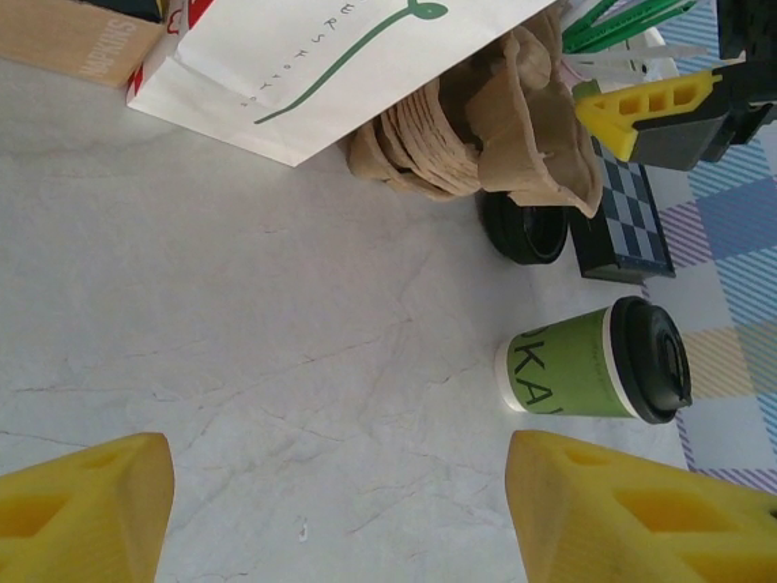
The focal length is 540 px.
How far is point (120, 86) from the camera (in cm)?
28.2
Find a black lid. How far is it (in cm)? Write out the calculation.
Position in the image: (645, 337)
Opposite edges: (634, 297), (667, 420)
Apparent span = √((667 − 634)² + (420 − 297)²) = 127 px
Real span ≈ 8.6 cm
Distance = focal length × real span / apparent span = 540 × 8.6 / 127 = 36.6 cm
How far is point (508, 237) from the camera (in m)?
0.46
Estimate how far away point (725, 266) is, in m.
0.70
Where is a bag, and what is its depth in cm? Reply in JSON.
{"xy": [304, 30], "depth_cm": 22.8}
